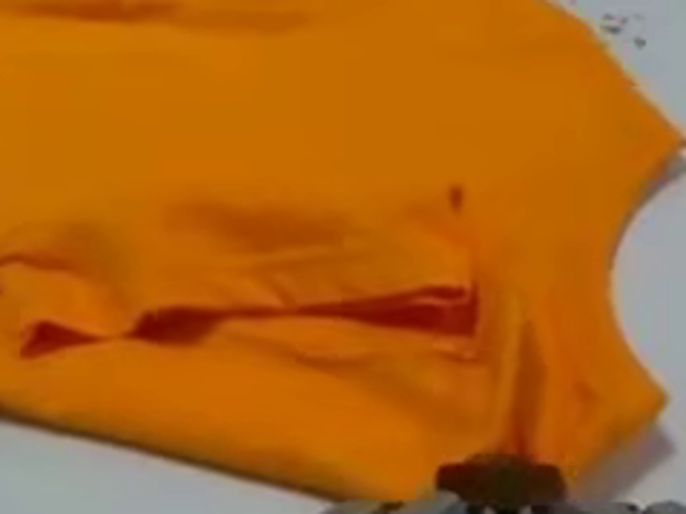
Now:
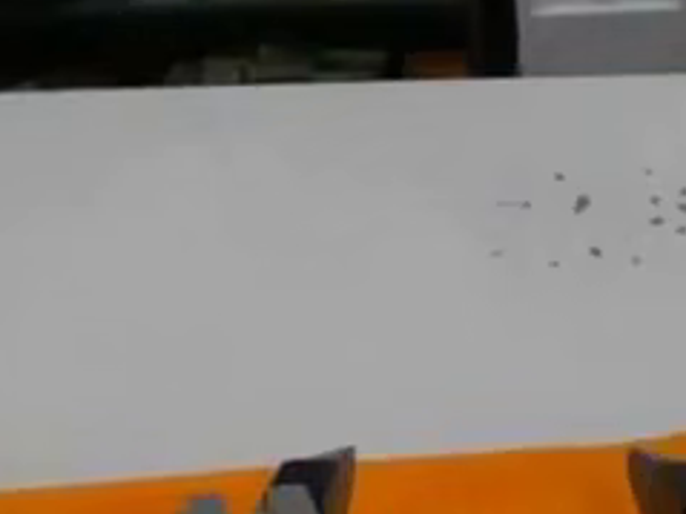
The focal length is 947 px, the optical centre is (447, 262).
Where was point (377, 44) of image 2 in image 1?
out of view
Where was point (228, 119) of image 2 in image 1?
out of view
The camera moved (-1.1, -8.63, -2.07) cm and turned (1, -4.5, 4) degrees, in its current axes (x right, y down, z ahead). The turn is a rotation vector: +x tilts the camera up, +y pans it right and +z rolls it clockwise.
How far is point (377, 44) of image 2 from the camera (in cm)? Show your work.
In image 1: out of view, so can't triangulate
Depth by eye ~ 200.9 cm
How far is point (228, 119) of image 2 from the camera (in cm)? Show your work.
In image 1: out of view, so can't triangulate
Depth by eye ~ 62.1 cm
